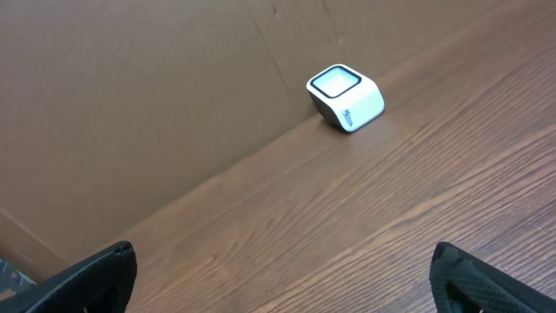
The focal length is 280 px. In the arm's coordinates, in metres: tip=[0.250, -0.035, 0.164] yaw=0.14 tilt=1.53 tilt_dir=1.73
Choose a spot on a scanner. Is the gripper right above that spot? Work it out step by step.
Scanner: pixel (345, 96)
Going straight down, the gripper lands: below the picture
Gap right in the picture ≈ 0.071 m
Gap up in the picture ≈ 0.408 m
Picture right, in the arm's axes = (cos(yaw), sin(yaw)) = (cos(0.14), sin(0.14)) = (0.990, 0.140)
Picture up, in the arm's axes = (-sin(yaw), cos(yaw)) = (-0.140, 0.990)
Move = gap right · picture right + gap up · picture up = 0.071 · (0.990, 0.140) + 0.408 · (-0.140, 0.990) = (0.013, 0.414) m
Target = tip + move = (0.250, -0.035) + (0.013, 0.414) = (0.263, 0.379) m
Length of the move = √(0.013² + 0.414²) = 0.414 m
Lined up (within 0.02 m)? 0.414 ≥ 0.02, so no
